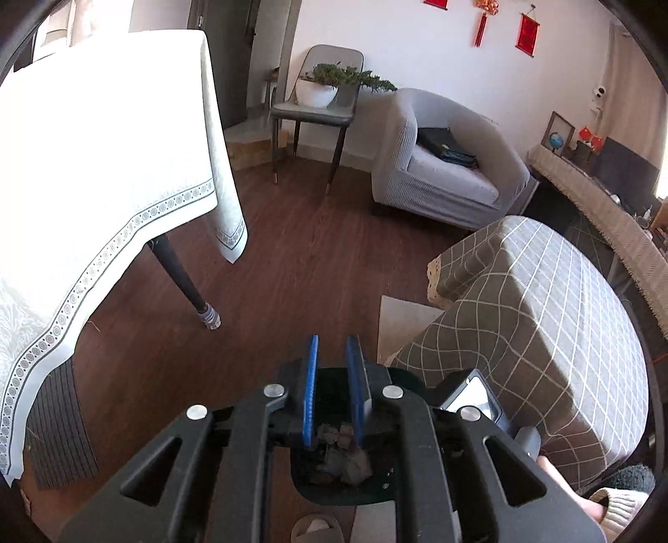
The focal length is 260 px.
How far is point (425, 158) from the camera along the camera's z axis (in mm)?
998

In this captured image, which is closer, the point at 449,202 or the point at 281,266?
the point at 281,266

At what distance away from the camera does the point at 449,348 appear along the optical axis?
33.0 cm

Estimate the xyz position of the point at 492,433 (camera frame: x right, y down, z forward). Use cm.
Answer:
(4.5, 4.4, 5.2)

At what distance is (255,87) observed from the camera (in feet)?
6.577

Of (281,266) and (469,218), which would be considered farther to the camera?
(469,218)

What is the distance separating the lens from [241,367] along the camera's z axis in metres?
0.631

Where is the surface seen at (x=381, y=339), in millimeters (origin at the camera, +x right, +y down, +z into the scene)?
(153, 193, 767)

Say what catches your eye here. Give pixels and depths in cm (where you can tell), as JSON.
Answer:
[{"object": "chair", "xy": [317, 112], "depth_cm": 103.6}, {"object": "potted plant", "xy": [334, 79], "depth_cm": 92.9}, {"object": "white cloth", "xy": [104, 166]}]

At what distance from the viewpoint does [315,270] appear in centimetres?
92.3

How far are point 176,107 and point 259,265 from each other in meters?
0.688

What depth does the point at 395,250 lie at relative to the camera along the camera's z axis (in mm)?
1078

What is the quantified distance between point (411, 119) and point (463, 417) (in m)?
1.063

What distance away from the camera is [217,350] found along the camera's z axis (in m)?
0.648

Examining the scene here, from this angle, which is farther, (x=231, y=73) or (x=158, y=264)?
(x=231, y=73)

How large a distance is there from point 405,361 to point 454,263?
20.1 centimetres

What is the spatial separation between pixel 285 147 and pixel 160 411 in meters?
1.584

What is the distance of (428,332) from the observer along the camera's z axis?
1.198 feet
